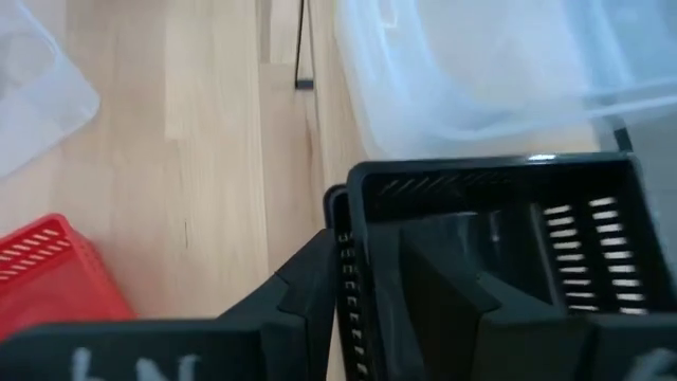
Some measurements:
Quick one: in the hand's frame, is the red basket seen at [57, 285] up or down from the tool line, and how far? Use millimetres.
126 millimetres down
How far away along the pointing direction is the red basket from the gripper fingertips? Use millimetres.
154 millimetres
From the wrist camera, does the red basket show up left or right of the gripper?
Left
